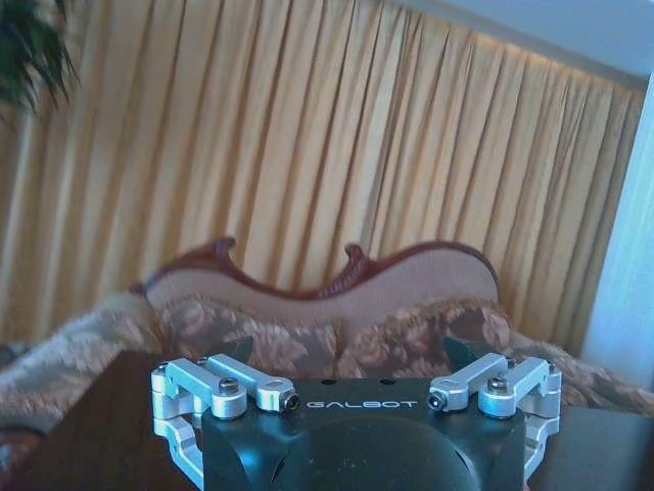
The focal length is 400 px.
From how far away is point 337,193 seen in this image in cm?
229.7

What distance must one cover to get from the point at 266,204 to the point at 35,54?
45.81 inches

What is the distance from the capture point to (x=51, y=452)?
13.25 inches

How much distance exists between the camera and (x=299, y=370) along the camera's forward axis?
150.4 cm

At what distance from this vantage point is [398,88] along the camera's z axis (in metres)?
2.335

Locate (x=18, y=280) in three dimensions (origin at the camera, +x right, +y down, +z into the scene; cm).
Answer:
(-154.9, 15.2, 199.6)

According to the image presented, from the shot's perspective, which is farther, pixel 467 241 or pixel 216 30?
pixel 467 241

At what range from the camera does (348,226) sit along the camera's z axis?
232.3 centimetres

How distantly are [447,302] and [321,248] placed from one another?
0.863 m

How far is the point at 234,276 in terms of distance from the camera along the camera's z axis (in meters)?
1.710

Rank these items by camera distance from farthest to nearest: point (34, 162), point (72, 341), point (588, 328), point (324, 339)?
1. point (588, 328)
2. point (34, 162)
3. point (324, 339)
4. point (72, 341)

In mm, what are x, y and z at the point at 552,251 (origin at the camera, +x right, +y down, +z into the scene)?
(1525, 4, 2728)

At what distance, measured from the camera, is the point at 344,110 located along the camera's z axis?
89.40 inches

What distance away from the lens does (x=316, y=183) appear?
2.292m

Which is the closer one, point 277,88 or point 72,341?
point 72,341

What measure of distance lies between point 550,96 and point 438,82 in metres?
0.795

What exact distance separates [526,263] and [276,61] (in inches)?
78.36

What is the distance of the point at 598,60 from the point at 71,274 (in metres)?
3.186

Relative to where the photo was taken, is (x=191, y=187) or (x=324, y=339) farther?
(x=191, y=187)

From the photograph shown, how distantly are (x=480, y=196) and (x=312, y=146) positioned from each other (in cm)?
112.7

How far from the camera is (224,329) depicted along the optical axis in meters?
1.448

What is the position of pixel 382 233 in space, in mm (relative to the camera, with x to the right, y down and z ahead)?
(326, -101, 2429)

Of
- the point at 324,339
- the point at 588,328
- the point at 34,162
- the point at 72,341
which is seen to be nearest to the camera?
the point at 72,341
